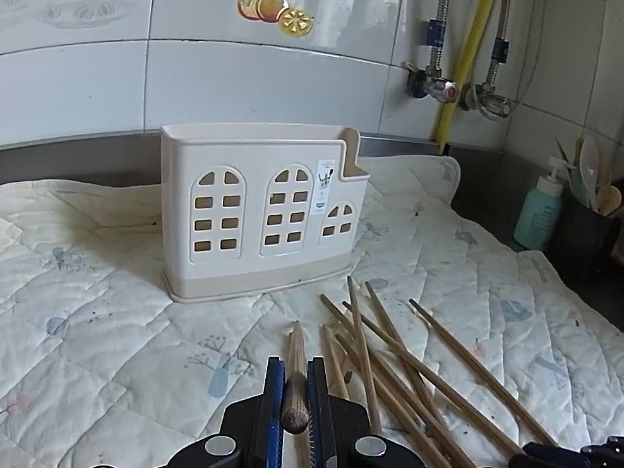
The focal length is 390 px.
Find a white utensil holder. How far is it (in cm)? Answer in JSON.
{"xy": [260, 220], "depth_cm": 32.2}
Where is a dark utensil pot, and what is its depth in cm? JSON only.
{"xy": [588, 235], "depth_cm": 47.6}
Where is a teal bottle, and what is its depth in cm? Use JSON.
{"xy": [538, 213], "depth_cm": 54.2}
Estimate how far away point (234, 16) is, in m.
0.376
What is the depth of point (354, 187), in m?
0.360
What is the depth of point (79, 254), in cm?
36.5
